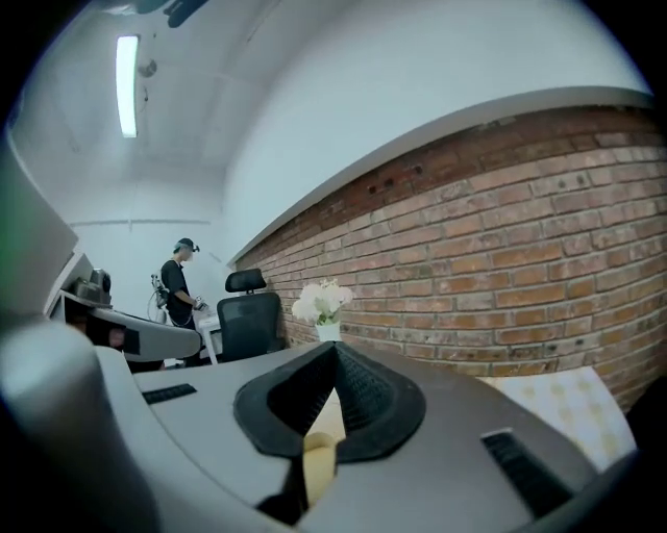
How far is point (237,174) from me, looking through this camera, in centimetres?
160.9 cm

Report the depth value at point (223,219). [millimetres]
2220 mm

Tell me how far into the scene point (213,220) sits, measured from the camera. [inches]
85.6 in

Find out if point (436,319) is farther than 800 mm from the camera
Nope

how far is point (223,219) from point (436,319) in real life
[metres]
2.955 m

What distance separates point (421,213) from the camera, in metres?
0.492 m

